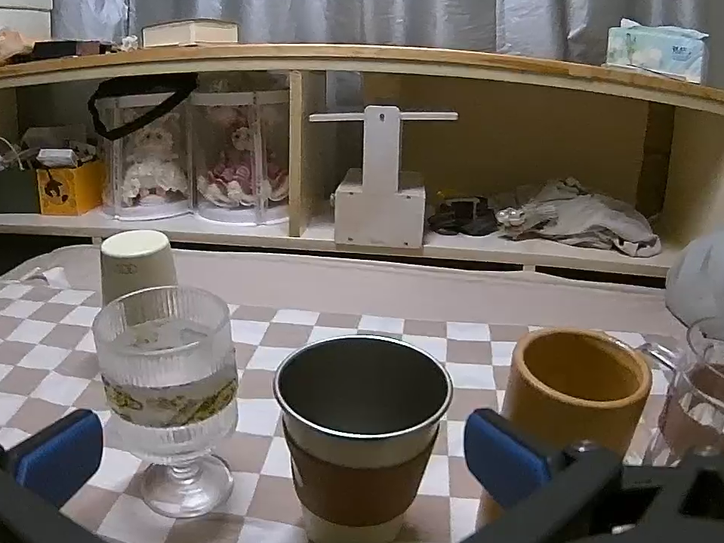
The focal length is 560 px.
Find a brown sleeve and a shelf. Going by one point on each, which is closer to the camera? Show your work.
Brown sleeve: at (362, 493), depth: about 24.9 cm
Shelf: at (299, 219), depth: about 84.7 cm
Depths: 24.9 < 84.7
Closer: brown sleeve
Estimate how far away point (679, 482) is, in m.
0.069
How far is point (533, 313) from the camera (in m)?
0.661
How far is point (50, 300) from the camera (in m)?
0.572
